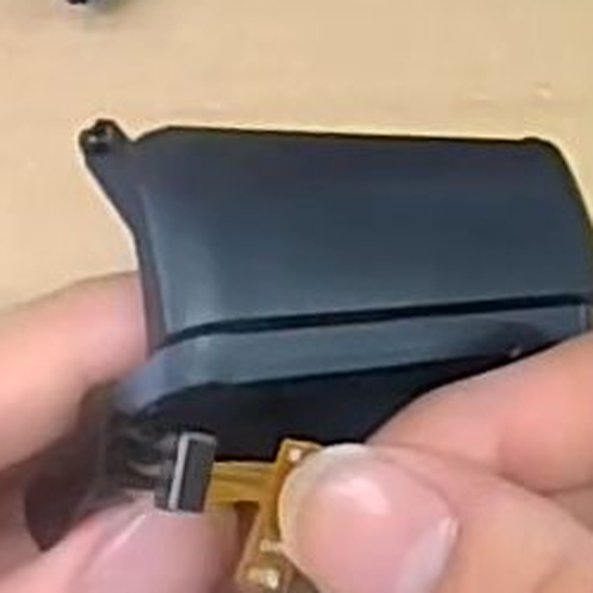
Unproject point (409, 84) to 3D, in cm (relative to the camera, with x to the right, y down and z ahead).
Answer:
(2.1, -3.9, 25.1)

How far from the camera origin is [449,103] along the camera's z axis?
0.820 feet

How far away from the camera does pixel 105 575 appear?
148 millimetres

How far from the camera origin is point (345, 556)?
143 millimetres

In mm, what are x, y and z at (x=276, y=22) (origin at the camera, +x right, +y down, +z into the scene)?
(-4, -51, 253)

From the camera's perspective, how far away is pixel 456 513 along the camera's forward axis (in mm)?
140

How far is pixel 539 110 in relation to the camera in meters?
0.250

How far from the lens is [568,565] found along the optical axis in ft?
0.447

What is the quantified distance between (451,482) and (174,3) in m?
0.139

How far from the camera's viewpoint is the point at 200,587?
0.153 meters

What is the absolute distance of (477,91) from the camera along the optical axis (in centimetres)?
25.0

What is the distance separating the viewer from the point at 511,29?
0.827 ft

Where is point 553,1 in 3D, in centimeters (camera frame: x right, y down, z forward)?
(4.8, -5.5, 25.3)
